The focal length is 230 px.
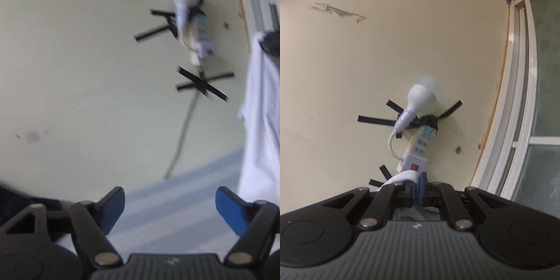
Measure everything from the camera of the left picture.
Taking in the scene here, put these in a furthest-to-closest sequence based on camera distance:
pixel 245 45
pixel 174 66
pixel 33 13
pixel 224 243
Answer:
pixel 245 45 → pixel 174 66 → pixel 33 13 → pixel 224 243

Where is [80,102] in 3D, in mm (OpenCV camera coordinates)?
(-154, -94, 566)

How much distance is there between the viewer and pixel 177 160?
68.4cm

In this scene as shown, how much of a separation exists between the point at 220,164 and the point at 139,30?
466 mm

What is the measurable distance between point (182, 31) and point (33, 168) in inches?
21.46

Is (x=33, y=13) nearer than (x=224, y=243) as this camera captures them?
No

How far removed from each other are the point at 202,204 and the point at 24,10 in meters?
0.638

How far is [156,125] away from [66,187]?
11.89 inches

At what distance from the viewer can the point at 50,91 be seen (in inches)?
20.98

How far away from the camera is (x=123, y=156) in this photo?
62.7cm

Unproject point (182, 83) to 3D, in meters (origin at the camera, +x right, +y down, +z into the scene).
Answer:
(0.124, -0.167, 0.651)

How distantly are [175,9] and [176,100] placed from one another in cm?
28.6

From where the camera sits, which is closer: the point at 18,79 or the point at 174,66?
the point at 18,79

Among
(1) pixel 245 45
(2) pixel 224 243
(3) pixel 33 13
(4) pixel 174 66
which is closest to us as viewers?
(2) pixel 224 243

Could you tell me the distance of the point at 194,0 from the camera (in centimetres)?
59.8

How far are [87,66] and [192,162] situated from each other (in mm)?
424

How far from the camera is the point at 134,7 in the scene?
563mm

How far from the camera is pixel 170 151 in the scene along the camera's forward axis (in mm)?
671

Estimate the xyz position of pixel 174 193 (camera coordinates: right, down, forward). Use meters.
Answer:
(0.086, 0.134, 0.557)

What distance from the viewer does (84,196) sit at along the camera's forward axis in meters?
0.606

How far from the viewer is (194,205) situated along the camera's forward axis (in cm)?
47.9

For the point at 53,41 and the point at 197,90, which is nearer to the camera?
the point at 53,41

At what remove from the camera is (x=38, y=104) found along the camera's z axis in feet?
1.731
